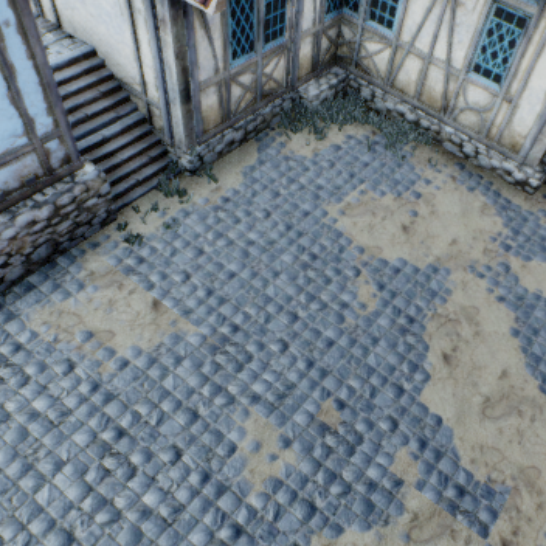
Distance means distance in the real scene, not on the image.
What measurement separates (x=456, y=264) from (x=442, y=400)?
9.35 feet

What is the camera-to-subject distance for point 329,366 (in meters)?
7.26

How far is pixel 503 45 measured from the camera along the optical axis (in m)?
9.29

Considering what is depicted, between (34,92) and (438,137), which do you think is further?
(438,137)

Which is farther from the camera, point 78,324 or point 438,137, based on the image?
point 438,137

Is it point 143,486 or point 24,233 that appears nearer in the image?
point 143,486

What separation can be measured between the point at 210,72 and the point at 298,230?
2.95 meters

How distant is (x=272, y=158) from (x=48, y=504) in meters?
7.16

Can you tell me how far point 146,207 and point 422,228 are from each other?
4.99 metres

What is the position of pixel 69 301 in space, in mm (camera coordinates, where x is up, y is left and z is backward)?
(-491, 2989, -7851)

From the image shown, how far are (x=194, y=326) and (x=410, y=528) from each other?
4201 mm

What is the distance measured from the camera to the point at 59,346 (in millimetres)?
7333

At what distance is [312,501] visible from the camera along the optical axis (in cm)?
594

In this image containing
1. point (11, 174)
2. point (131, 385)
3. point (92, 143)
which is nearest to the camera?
point (131, 385)

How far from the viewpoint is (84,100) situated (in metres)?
9.27

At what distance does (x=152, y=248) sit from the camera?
8.62 m

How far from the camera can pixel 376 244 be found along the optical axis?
897 cm

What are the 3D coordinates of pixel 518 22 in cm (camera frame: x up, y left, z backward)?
(430, -431, -893)

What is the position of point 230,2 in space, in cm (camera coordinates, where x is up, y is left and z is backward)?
(417, 59, -872)

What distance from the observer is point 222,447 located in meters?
6.40

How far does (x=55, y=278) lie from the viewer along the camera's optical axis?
26.7 ft

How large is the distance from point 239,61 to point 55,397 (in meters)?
6.44

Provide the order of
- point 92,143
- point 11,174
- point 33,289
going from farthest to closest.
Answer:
1. point 92,143
2. point 33,289
3. point 11,174
